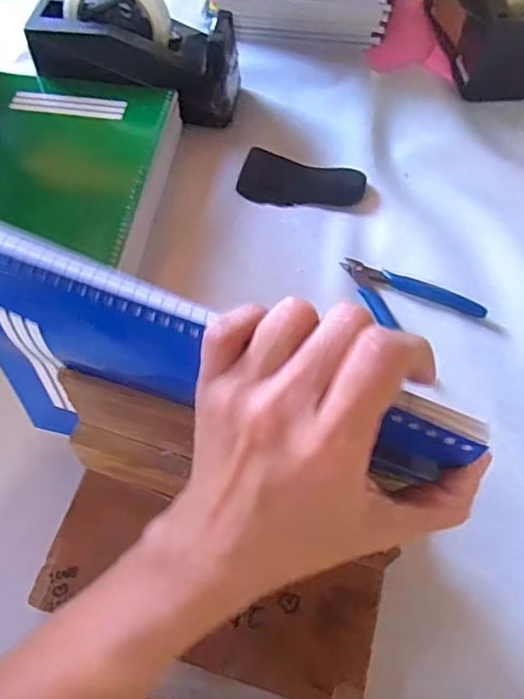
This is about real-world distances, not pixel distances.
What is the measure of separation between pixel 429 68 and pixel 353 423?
588mm

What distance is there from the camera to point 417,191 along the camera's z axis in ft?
1.80

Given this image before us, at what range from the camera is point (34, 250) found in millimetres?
231

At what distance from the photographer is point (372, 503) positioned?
8.16 inches

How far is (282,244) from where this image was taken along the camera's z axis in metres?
0.52

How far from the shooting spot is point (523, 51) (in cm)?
56.5

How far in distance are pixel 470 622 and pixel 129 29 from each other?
1.890 ft

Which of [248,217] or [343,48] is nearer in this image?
[248,217]

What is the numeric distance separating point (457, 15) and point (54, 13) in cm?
42.6

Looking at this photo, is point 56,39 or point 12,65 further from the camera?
point 12,65

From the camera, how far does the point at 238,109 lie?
60.0 cm

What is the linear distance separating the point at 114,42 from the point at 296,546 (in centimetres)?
51.6

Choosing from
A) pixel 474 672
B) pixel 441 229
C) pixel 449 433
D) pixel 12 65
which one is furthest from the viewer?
pixel 12 65

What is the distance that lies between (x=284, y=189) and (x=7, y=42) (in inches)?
16.31

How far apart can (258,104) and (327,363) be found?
497 millimetres

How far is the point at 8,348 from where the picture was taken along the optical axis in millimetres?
327

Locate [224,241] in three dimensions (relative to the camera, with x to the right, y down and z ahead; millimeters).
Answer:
(-35, -100, 518)

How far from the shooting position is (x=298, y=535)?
20.3 cm

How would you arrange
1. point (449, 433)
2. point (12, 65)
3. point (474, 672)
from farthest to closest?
point (12, 65) > point (474, 672) > point (449, 433)

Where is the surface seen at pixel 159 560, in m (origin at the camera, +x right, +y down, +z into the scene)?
(-0.041, 0.084, 0.226)

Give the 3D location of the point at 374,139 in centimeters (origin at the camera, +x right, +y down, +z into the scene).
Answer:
(11.6, -21.8, 58.3)

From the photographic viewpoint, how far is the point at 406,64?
2.115 feet

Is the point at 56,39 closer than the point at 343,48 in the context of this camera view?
Yes
